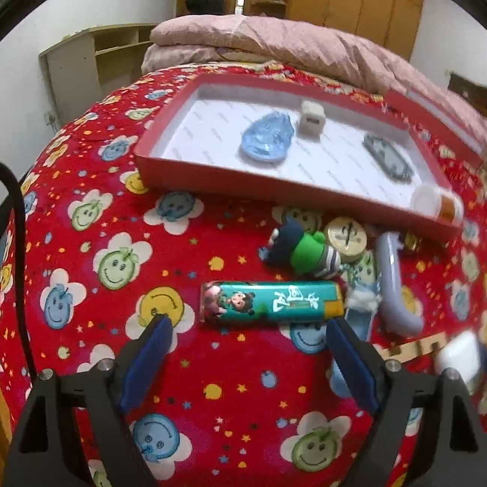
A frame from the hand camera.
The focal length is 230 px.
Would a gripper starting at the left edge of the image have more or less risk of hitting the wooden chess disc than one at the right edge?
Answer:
less
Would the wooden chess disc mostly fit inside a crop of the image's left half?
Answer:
no
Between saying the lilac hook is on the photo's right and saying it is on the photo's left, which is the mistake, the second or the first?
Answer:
the second
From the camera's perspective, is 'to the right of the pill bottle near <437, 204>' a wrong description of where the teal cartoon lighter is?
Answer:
yes
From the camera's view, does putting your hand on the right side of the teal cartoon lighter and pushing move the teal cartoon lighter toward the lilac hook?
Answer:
no
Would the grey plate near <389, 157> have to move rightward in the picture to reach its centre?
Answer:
no
